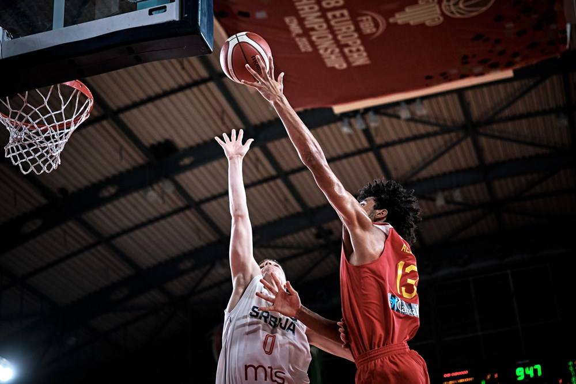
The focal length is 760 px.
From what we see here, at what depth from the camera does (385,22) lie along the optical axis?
820cm

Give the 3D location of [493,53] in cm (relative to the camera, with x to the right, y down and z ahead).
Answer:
(235, -159, 867)

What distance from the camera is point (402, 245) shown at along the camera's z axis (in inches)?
178

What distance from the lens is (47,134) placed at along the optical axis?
672 centimetres

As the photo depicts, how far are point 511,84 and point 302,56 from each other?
593 cm

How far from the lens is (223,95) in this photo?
1280cm

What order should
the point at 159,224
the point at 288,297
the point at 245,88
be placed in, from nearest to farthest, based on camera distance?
the point at 288,297 < the point at 245,88 < the point at 159,224

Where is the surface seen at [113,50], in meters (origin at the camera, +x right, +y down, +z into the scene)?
(-1.16, -0.94, 5.04)

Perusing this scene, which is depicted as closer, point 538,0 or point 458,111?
point 538,0

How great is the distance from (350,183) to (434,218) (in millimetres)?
2694

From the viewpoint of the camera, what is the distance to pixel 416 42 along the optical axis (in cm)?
845

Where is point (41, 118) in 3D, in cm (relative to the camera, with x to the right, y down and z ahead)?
(-231, -69, 709)

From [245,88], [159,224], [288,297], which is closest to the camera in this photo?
[288,297]

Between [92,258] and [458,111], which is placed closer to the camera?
[458,111]

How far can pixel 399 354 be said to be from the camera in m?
4.20

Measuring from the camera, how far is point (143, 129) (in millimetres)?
13352

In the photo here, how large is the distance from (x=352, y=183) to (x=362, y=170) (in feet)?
1.66

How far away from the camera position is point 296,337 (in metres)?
5.32

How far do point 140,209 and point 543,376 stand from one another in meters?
8.12

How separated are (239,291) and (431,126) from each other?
9096 millimetres

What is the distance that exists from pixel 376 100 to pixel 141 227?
773cm

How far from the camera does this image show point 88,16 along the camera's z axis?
17.1 ft

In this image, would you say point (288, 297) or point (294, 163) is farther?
point (294, 163)
